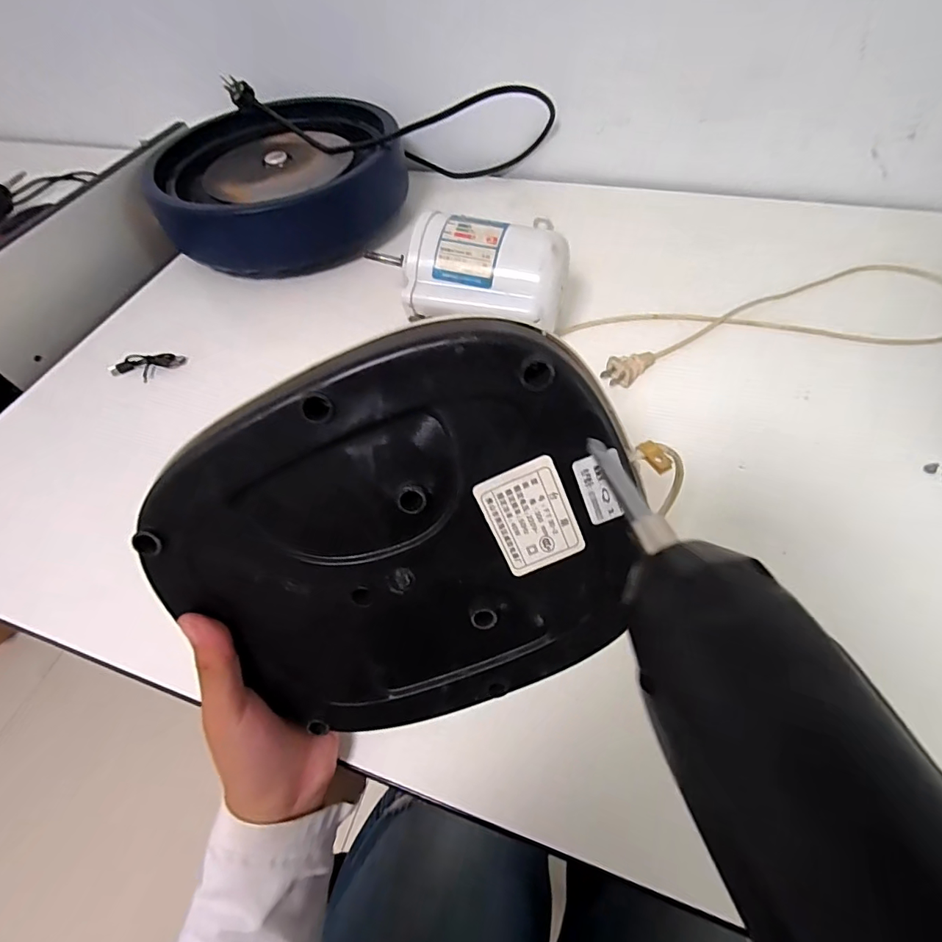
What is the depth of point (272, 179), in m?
0.559
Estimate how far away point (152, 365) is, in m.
0.475
